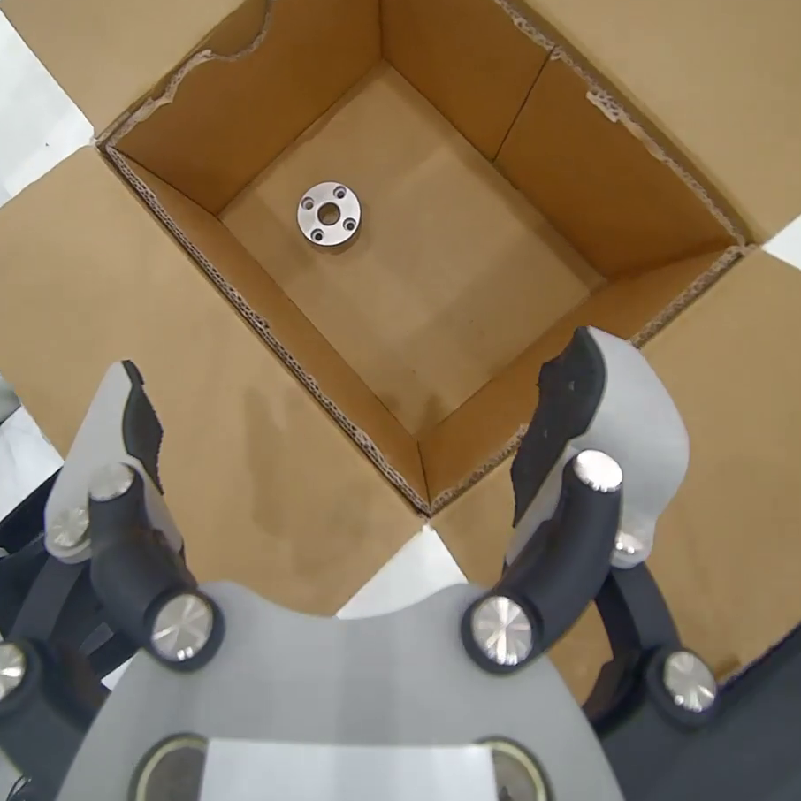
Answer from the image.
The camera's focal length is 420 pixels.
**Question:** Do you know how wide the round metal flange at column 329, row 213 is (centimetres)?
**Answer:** 5.6 cm

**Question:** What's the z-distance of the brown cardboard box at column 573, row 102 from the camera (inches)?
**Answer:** 9.5 in

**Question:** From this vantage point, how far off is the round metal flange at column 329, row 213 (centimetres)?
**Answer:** 38.1 cm

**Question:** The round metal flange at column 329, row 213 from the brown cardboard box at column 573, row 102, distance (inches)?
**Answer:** 8.3 in

